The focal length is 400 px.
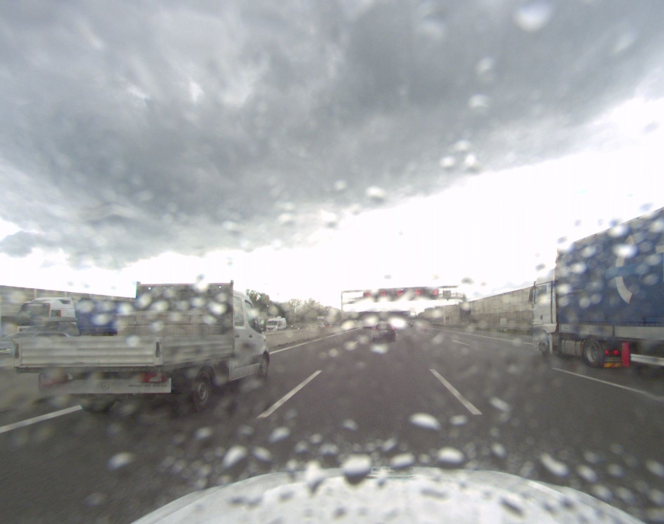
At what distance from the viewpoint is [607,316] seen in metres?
10.4

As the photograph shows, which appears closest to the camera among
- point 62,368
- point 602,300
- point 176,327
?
point 62,368

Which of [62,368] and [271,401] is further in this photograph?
[271,401]

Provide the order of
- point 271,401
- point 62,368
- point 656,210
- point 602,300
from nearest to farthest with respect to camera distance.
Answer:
point 62,368, point 271,401, point 656,210, point 602,300

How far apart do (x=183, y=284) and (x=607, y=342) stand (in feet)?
36.2

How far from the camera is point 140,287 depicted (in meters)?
6.90

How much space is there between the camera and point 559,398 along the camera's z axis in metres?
6.79

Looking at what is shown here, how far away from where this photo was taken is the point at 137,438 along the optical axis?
5.11 metres

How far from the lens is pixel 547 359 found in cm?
1370

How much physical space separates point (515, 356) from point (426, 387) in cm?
830

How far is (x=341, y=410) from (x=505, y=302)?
2407 inches

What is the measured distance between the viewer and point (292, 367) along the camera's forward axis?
13470mm

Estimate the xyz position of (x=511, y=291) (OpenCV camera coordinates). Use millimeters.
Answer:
(27381, 4416, 58157)

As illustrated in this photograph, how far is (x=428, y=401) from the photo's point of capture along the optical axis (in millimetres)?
7108

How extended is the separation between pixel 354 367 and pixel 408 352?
6680 millimetres

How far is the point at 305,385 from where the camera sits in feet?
31.1

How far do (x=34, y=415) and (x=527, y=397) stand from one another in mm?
7360

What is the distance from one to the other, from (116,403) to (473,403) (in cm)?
544

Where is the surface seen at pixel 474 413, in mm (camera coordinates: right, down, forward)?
(2312, 2408, 5991)

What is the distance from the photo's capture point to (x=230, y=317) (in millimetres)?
8817

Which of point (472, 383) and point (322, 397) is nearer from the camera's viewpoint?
point (322, 397)

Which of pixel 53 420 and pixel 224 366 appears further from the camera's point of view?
pixel 224 366

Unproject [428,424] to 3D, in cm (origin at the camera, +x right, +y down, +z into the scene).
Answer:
(139, 231, 539)
